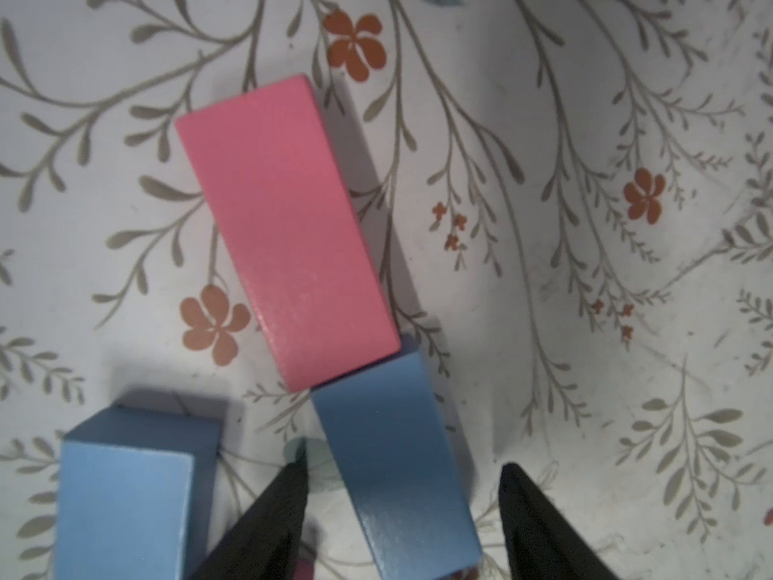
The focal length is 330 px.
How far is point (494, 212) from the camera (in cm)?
9.2
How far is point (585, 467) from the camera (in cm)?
10.8
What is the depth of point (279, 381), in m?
0.092
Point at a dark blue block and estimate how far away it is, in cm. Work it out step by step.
Position in the image: (393, 472)
Endpoints: (345, 487), (452, 448)
Size in pixels = sqrt((452 - 345)**2 + (487 - 448)**2) = 114 px
Physical size ~ 2.8 cm
Distance = focal length * physical size / size in pixels = 330 * 2.8 / 114 = 8.1 cm
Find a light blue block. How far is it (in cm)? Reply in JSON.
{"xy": [123, 507], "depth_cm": 7.6}
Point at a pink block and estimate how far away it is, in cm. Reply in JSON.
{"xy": [286, 227], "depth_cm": 7.1}
